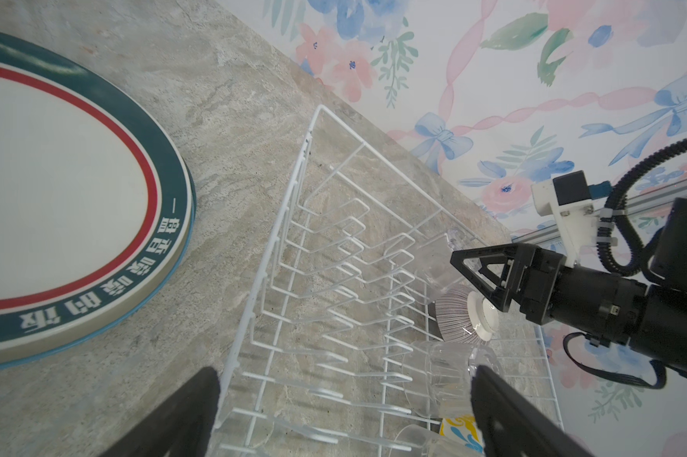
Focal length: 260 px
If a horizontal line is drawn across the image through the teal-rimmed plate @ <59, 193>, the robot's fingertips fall below it.
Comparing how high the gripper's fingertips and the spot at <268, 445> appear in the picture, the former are higher.
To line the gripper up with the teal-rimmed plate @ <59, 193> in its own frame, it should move 20.0cm left and 2.8cm up.
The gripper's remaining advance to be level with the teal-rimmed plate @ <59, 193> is 11.7cm.
